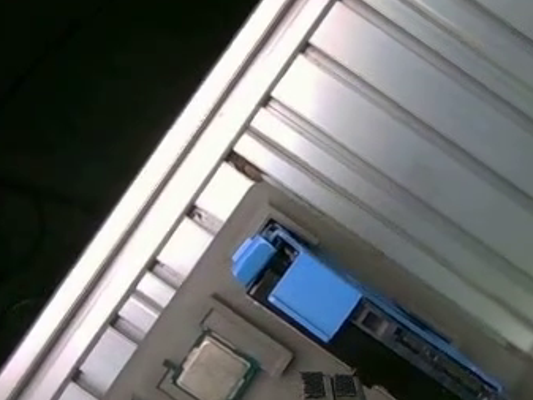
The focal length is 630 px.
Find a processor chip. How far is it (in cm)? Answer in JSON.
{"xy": [214, 372], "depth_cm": 35.3}
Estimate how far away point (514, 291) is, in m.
0.375
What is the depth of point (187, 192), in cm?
37.6
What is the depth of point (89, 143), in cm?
120.6
